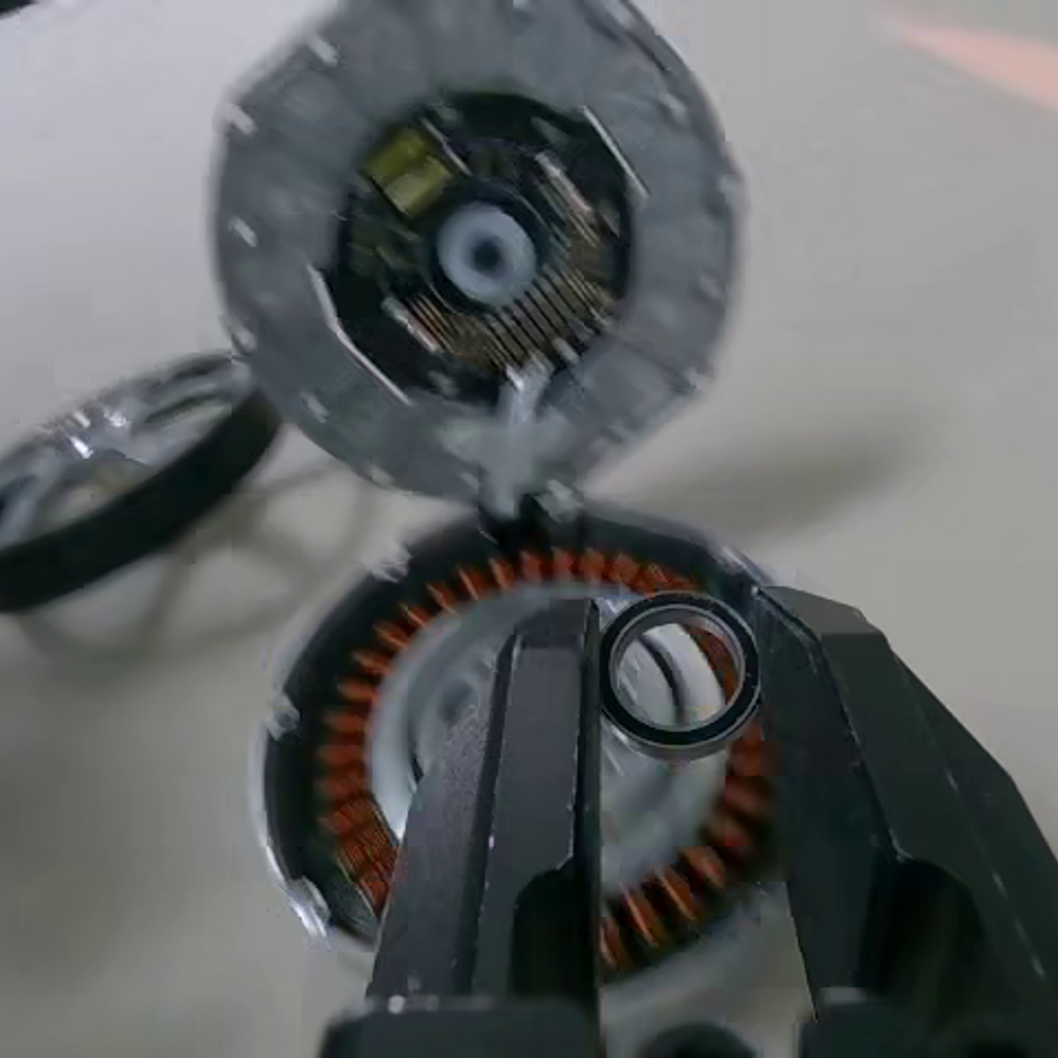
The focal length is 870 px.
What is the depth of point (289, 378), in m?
0.154
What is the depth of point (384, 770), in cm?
14.3
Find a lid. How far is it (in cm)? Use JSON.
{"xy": [479, 197], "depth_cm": 15.0}
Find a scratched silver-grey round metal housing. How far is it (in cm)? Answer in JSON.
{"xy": [375, 60], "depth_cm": 13.3}
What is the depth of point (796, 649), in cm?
8.6
